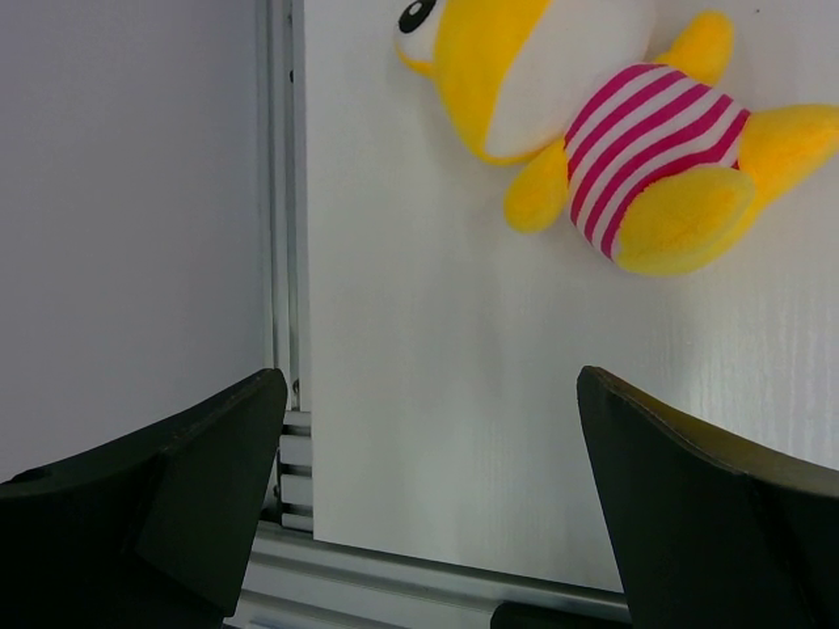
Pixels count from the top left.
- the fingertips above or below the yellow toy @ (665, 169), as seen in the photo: below
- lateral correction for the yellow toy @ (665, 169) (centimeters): right: 9.4
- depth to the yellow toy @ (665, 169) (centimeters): 20.4
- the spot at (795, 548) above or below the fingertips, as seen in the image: below
